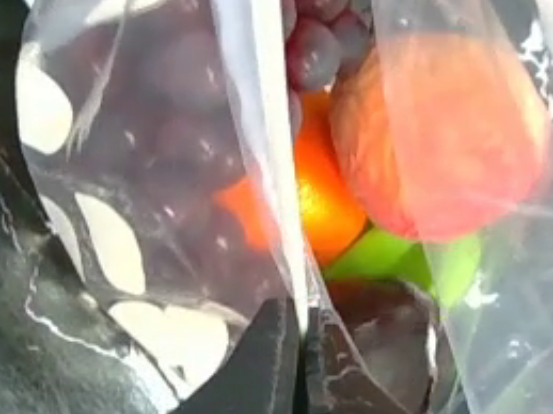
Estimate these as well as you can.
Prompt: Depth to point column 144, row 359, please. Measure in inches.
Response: 12.9 in or so.

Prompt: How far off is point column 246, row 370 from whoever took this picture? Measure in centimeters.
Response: It's roughly 10.6 cm from the lens.

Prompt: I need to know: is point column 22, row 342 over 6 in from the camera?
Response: Yep.

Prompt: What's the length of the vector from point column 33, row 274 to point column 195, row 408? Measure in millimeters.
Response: My estimate is 230 mm.

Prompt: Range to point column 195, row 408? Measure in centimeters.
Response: Close to 9.4 cm.

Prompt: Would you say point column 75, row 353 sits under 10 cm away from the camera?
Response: Nope.

